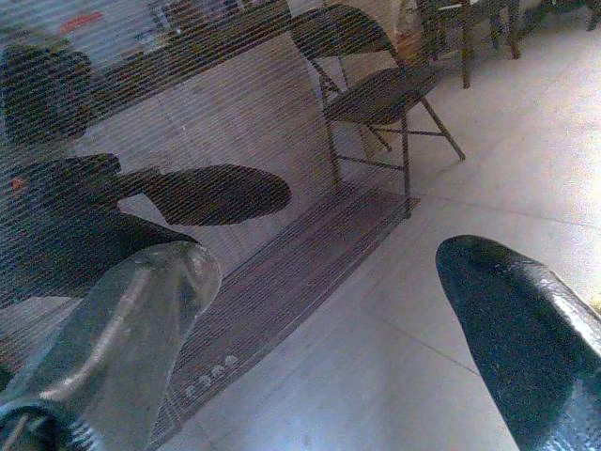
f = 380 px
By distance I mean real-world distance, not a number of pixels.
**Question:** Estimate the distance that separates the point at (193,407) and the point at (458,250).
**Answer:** 108.1 cm

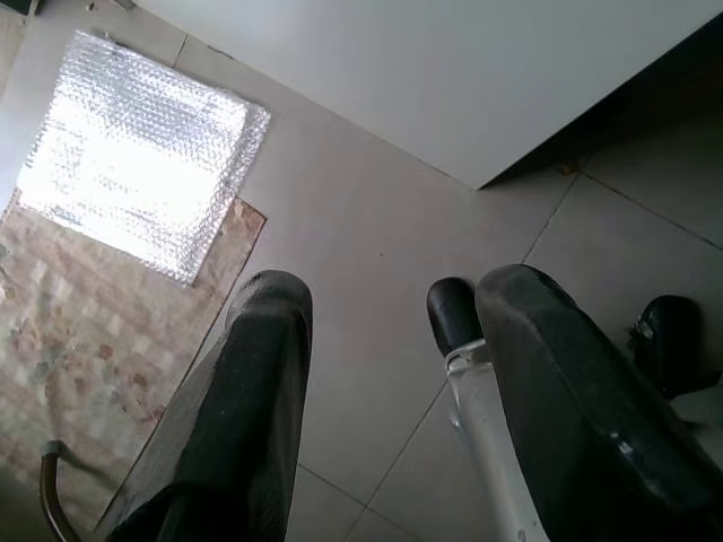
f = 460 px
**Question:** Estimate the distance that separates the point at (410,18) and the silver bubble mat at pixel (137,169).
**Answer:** 57.3 cm

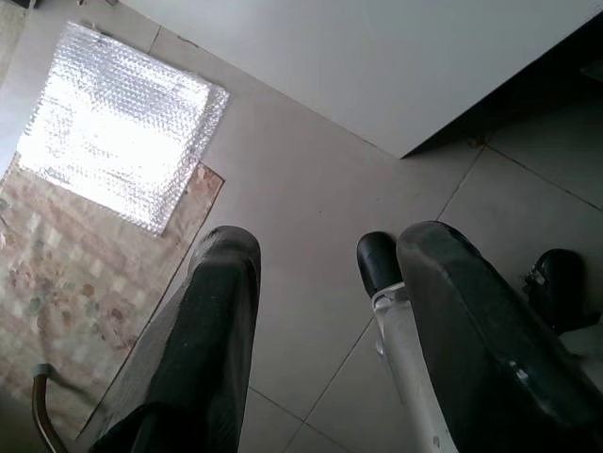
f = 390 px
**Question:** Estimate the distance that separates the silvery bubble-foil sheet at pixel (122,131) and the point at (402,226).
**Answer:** 53.2 cm

